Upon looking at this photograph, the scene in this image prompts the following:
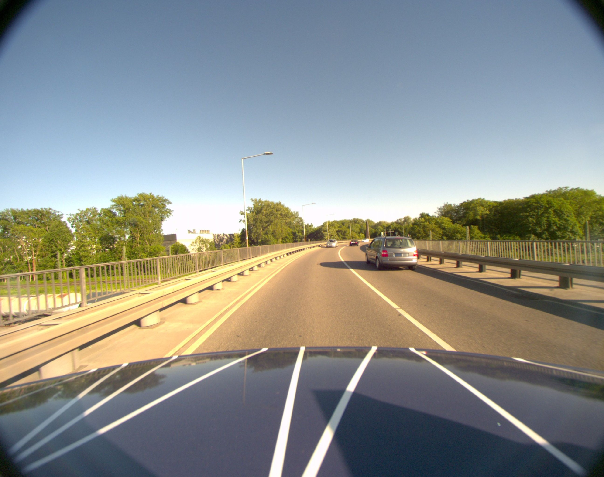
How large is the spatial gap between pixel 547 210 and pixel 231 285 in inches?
4283

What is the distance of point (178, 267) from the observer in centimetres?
870

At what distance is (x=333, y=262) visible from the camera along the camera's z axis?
14.7 meters

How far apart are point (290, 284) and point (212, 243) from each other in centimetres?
7948

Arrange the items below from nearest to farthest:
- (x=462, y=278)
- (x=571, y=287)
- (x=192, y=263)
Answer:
1. (x=571, y=287)
2. (x=462, y=278)
3. (x=192, y=263)

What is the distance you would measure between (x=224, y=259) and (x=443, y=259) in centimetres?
1178

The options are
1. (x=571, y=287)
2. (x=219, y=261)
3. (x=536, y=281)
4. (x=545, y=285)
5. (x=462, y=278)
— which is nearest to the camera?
(x=571, y=287)

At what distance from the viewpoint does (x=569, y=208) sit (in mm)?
72792

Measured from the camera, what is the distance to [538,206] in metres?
73.4

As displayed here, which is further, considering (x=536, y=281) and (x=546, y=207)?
(x=546, y=207)

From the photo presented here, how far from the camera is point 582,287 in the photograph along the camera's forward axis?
574cm

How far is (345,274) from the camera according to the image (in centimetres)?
973

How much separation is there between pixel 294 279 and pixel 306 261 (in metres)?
7.26

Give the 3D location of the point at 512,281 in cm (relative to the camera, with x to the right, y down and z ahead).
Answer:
(665, 129, 675)

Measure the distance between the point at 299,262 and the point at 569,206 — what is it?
110 meters

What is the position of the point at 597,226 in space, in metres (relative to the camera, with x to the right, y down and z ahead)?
(103.70, -4.96, 74.64)

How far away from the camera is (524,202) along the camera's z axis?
76.7m

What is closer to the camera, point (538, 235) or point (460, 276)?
point (460, 276)

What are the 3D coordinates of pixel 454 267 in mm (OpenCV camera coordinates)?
(7289, 1268, 10215)

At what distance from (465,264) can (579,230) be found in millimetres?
105110

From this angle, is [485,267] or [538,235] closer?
[485,267]

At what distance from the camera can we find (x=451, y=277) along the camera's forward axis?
27.6ft

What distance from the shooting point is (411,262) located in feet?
27.0
